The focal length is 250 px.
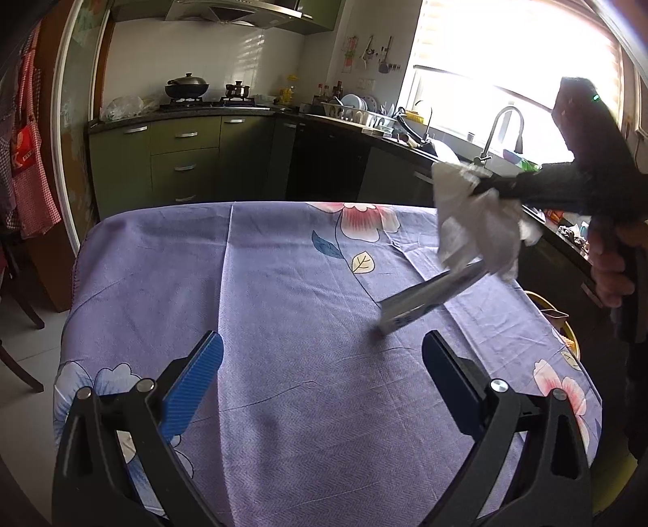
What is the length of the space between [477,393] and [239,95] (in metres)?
2.02

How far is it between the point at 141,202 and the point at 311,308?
1.60 meters

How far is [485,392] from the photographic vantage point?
0.06 m

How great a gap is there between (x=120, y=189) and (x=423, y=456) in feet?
5.74

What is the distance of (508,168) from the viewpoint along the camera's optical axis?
1.00m

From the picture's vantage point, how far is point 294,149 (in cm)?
145.3

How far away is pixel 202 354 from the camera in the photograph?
0.289ft

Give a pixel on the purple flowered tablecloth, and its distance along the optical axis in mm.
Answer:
(284, 292), 243 mm

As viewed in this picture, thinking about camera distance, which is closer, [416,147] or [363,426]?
[363,426]

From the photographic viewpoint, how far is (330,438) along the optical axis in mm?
138

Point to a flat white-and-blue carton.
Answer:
(429,298)

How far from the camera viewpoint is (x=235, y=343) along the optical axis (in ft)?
0.60

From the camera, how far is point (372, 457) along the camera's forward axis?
130 mm

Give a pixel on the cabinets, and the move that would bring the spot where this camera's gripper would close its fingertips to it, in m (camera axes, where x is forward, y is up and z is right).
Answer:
(182, 158), offset (1.164, 0.710, -0.881)

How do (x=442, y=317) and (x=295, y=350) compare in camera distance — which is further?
(x=442, y=317)

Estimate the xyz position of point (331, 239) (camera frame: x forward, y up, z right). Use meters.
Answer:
(0.343, 0.036, 0.013)

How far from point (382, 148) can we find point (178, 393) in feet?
3.68

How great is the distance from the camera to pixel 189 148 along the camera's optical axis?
128.4cm

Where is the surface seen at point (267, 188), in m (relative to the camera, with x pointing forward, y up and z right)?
(1.813, 0.587, -0.421)

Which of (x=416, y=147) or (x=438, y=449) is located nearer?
(x=438, y=449)
